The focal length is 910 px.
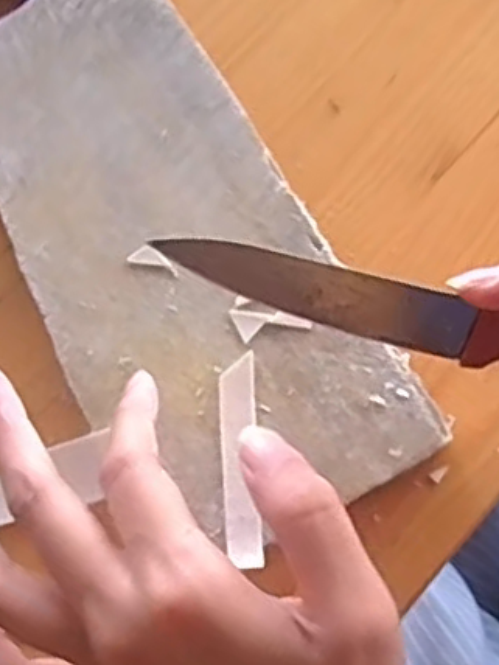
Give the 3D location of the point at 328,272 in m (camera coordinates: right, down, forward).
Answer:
(0.021, -0.015, 0.242)

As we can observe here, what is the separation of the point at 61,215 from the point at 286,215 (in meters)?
0.080

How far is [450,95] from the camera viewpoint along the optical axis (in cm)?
35.2

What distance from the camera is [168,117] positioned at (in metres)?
0.336

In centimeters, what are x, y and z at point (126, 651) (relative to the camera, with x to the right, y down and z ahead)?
(-3.1, 8.1, 22.6)

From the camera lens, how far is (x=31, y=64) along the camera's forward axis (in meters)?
0.338

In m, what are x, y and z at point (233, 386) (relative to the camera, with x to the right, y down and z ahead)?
(-0.005, 0.018, 0.307)

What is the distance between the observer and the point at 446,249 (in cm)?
33.1

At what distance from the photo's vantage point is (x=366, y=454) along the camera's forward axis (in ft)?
0.986

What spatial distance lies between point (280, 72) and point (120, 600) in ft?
0.706

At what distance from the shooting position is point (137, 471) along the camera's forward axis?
0.793 feet

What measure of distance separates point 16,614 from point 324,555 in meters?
0.084

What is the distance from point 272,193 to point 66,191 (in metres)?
0.074

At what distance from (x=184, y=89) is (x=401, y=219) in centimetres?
9.3

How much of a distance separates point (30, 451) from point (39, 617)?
0.045 metres

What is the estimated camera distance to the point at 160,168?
33.0 cm

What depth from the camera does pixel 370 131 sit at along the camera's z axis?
348mm

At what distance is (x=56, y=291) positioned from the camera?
318 mm
